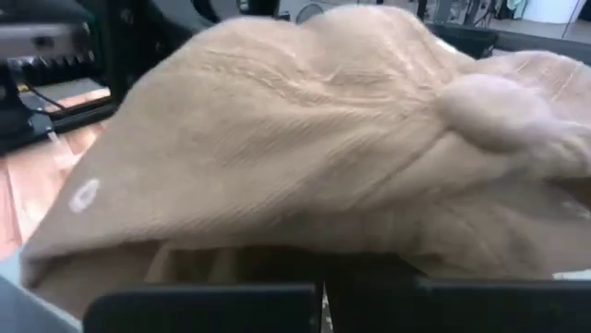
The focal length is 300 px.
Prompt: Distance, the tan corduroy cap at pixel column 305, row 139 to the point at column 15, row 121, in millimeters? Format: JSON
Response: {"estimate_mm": 724}

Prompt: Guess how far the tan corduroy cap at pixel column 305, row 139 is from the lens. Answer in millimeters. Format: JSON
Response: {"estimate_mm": 60}

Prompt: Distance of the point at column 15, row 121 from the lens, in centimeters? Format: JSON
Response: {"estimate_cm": 55.4}

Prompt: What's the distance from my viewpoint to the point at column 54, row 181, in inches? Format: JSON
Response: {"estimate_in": 18.7}

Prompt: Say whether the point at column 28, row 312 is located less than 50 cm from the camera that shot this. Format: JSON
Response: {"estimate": true}

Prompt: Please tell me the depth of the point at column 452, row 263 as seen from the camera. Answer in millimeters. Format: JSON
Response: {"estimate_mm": 65}

